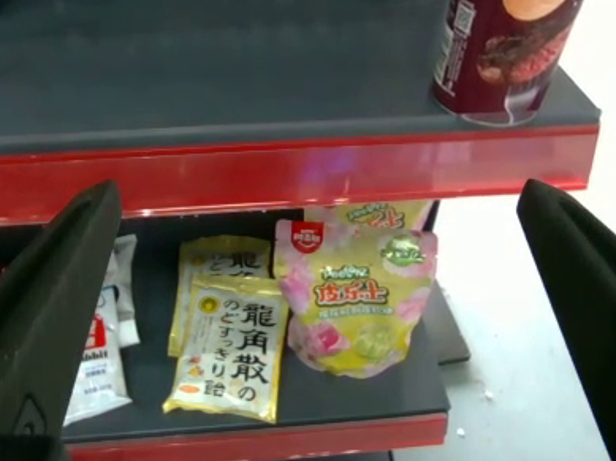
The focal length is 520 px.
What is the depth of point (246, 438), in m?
0.624
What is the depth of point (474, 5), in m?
0.275
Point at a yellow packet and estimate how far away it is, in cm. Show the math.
Pixel: (230, 347)
Opposite edges: (219, 412), (235, 278)
Size in pixels = sqrt((235 - 219)^2 + (412 - 278)^2) = 135 px
Actual size ≈ 18.2 cm
Depth = focal length * actual size / size in pixels = 520 * 18.2 / 135 = 70.1 cm
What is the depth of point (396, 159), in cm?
31.4
